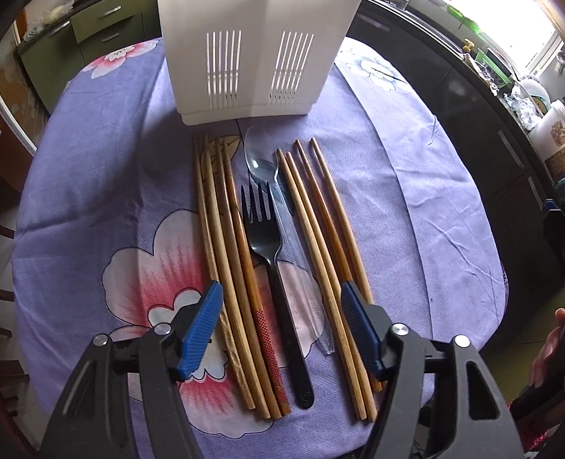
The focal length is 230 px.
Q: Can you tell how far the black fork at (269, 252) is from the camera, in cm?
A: Approximately 15.9 centimeters
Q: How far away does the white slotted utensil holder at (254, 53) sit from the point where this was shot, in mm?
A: Approximately 129 millimeters
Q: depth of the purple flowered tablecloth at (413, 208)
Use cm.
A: Approximately 19.9 centimeters
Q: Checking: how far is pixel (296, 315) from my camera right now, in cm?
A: Approximately 14.9 centimeters
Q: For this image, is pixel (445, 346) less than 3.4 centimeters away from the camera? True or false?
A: False
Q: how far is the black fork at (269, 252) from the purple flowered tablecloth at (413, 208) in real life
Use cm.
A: Approximately 15.0 centimeters
